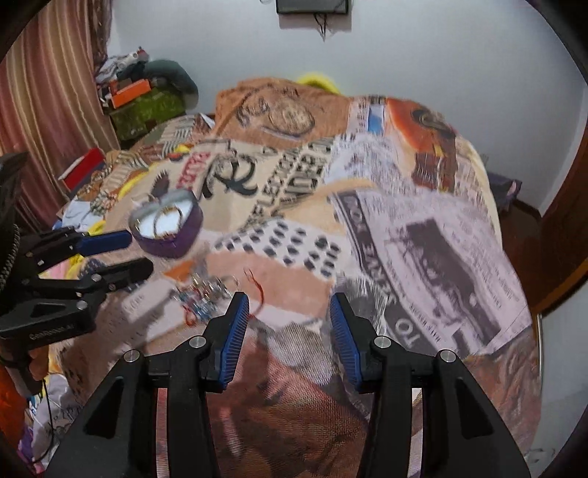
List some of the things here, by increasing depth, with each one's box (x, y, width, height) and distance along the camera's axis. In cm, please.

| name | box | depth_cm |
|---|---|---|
| silver jewelry pile | [172, 272, 67, 50] | 17.6 |
| purple heart-shaped box | [128, 189, 75, 69] | 23.8 |
| orange box | [112, 79, 39, 29] | 95.3 |
| yellow round object | [297, 73, 44, 21] | 110.7 |
| green bag | [108, 88, 77, 53] | 113.4 |

